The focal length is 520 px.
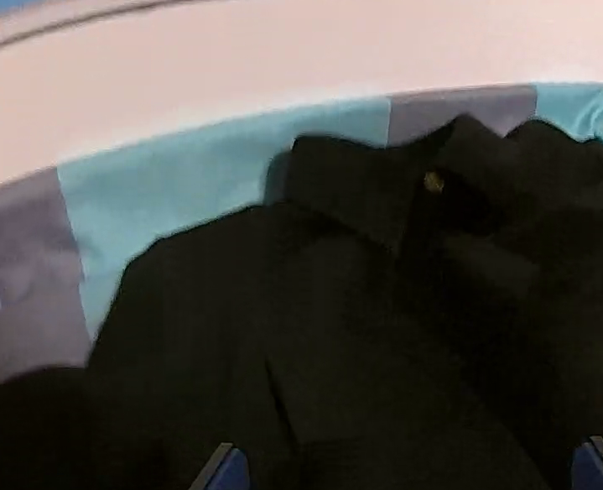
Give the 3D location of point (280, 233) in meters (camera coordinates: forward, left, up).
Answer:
(0.317, 0.013, 0.007)

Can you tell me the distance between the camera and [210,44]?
12.94 inches

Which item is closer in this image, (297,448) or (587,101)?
(297,448)

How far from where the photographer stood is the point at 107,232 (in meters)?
0.34

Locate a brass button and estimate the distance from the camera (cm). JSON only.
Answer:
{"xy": [430, 178], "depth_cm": 32.6}

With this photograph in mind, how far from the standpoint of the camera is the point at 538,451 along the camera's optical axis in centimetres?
18.5

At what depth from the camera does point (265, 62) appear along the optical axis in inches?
13.83

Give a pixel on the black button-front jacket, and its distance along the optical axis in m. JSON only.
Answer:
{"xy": [455, 324], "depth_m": 0.249}

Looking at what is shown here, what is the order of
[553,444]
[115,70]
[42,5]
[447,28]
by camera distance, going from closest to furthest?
[553,444], [42,5], [115,70], [447,28]

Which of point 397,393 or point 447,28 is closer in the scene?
point 397,393

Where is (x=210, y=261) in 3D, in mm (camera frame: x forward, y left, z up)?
(296, 53, -9)

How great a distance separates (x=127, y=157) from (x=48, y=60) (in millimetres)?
88

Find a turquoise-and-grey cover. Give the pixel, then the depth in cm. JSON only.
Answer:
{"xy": [172, 190], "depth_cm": 34.8}

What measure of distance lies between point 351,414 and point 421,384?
0.118ft

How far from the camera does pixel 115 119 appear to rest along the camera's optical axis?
0.33m

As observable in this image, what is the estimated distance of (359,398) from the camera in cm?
21.8

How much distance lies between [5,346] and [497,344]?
0.857ft

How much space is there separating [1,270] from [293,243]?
0.664 ft

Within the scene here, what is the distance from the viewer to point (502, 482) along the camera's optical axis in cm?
17.9

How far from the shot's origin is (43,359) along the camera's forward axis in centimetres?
24.7
